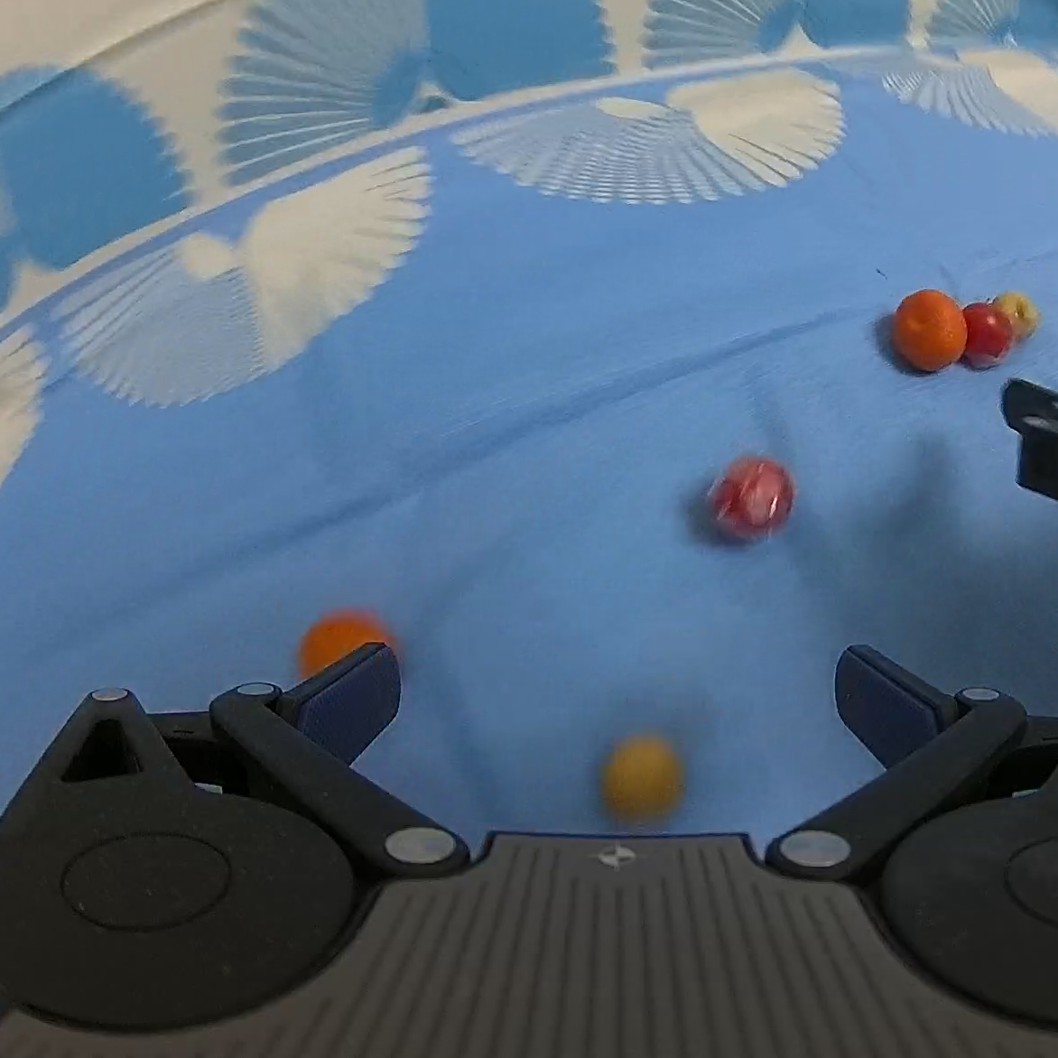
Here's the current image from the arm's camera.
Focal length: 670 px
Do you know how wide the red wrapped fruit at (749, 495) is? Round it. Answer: around 3 cm
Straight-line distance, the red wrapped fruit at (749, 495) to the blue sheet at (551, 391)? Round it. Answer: around 11 cm
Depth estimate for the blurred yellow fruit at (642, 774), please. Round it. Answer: around 19 cm
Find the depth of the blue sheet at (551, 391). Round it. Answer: around 29 cm
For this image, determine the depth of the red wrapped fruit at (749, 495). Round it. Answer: around 23 cm
